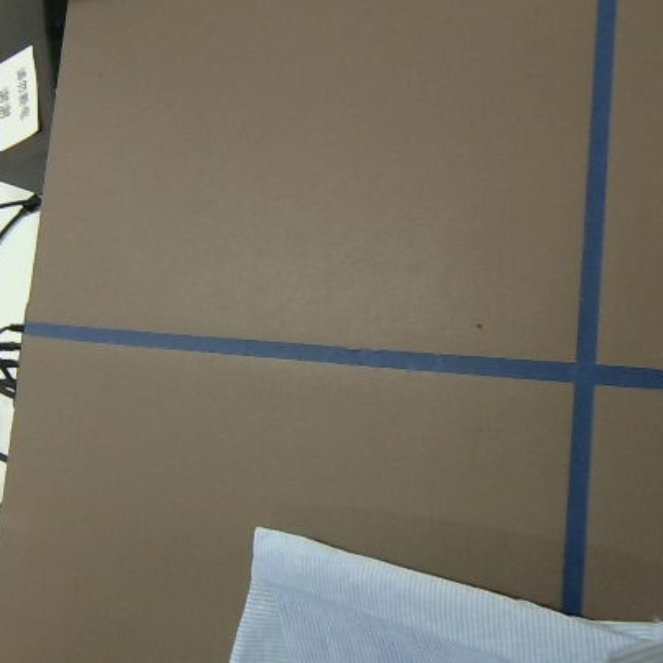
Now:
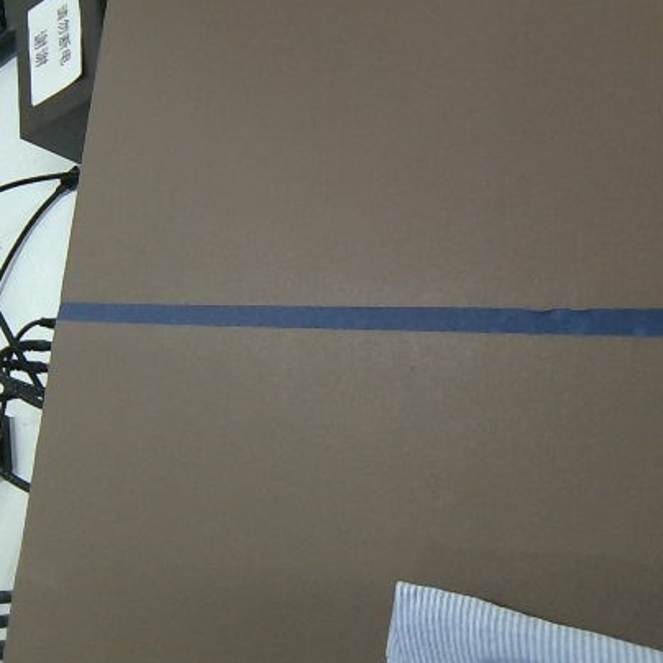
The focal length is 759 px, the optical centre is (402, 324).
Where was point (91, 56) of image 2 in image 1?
[46, 114]
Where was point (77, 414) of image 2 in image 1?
[41, 407]
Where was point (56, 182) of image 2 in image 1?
[19, 207]
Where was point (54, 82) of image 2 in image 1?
[16, 133]
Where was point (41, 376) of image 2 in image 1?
[11, 370]
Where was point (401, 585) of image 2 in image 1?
[258, 529]
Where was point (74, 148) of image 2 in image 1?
[33, 184]
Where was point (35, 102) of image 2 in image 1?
[1, 148]
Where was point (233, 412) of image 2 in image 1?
[153, 410]
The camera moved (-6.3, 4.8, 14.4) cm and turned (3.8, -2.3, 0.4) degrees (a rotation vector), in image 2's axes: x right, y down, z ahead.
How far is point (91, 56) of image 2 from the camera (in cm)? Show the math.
Same point in image 1: (46, 114)
Lens distortion: small
Corrected for the turn = (46, 114) rotated by (-3.8, 2.3, -0.4) degrees = (86, 173)
Disparity in y = 173 - 56 = 117 px
Pixels from centre = 173 - 324 = -151 px
Depth = (focal length * move down - pixels from centre * move ahead) / disparity = (759 * 4.8 - (-151) * 14.4) / 117 = (3643.2 - (-2174.4)) / 117 = 5817.6 / 117 = 49.7 cm
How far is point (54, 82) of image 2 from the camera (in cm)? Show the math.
Same point in image 1: (16, 133)
Lens distortion: small
Corrected for the turn = (16, 133) rotated by (-3.8, 2.3, -0.4) degrees = (58, 191)
Disparity in y = 191 - 82 = 109 px
Pixels from centre = 191 - 324 = -133 px
Depth = (focal length * move down - pixels from centre * move ahead) / disparity = (759 * 4.8 - (-133) * 14.4) / 109 = (3643.2 - (-1915.2)) / 109 = 5558.4 / 109 = 51.0 cm
